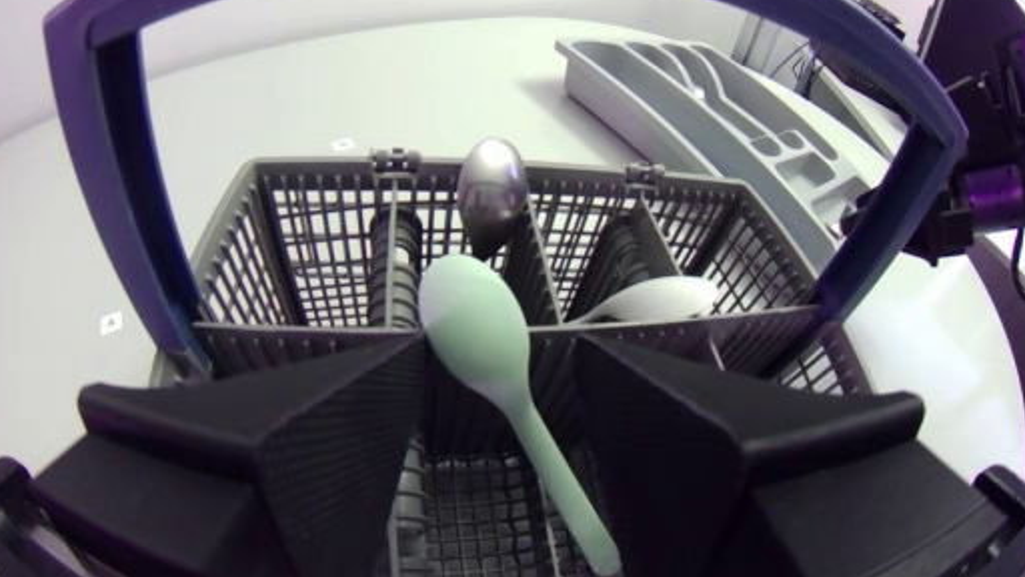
Operator: is a 10 millimetres opening between the fingers too small for the metal spoon located at (493, 187)?
Robot: yes
Operator: With the metal spoon located at (493, 187) as the goal, is the required motion of the white spoon located at (651, 299) to the left or to the right in the image?
Robot: left
Operator: In the wrist camera image, which vertical direction is the metal spoon located at (493, 187) from the white spoon located at (651, 299)? Reply with down or up.
Robot: up
